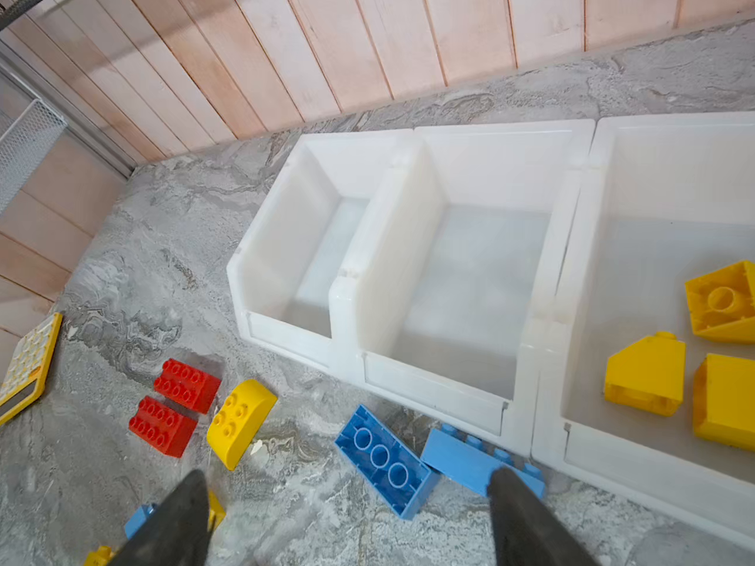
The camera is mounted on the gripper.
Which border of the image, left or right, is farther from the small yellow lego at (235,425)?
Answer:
right
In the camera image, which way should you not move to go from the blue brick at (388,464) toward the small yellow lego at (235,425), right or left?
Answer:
right
